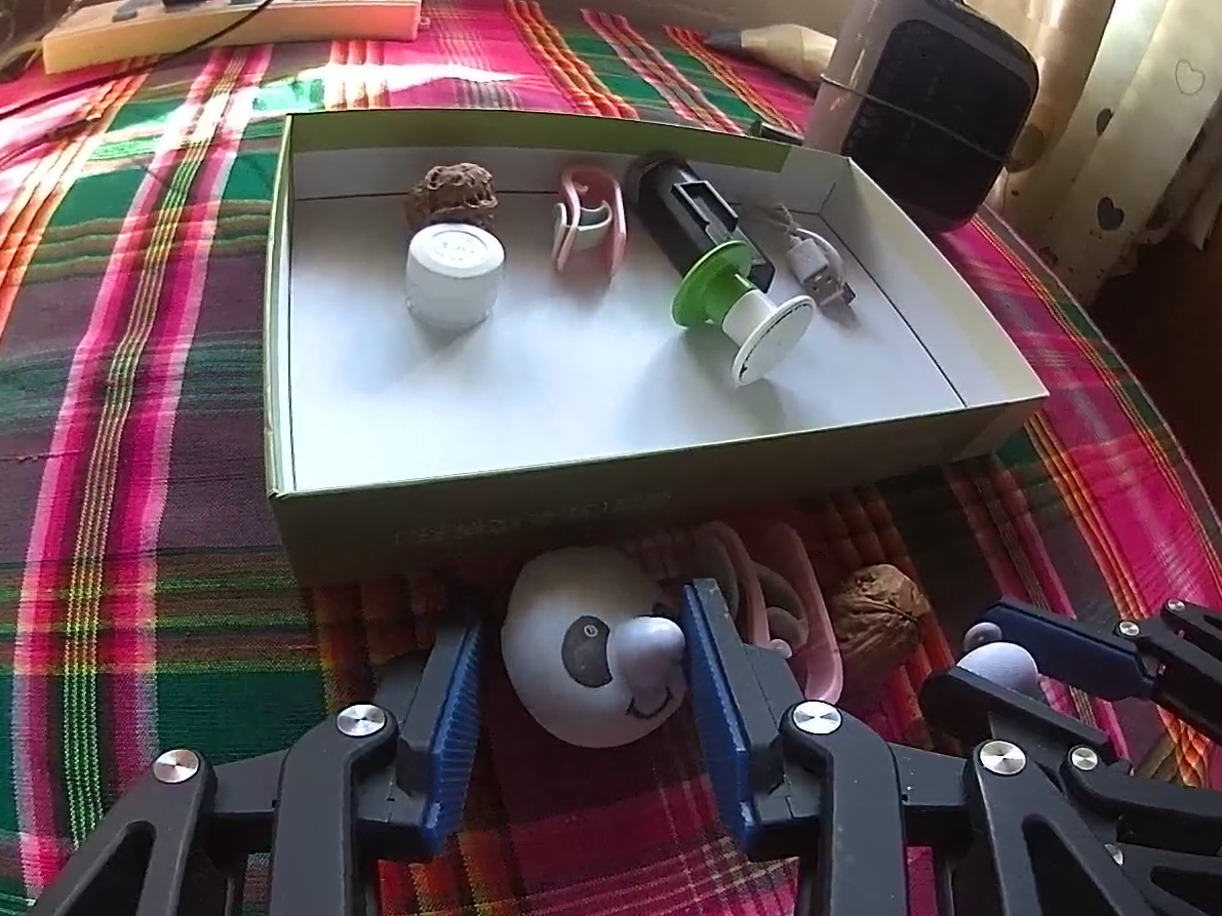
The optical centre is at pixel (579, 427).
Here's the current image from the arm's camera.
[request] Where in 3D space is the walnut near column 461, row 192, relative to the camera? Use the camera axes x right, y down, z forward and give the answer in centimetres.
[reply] -3.7, -7.3, 17.6
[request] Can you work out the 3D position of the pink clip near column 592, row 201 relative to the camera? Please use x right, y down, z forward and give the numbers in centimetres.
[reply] 0.3, -8.3, 21.2
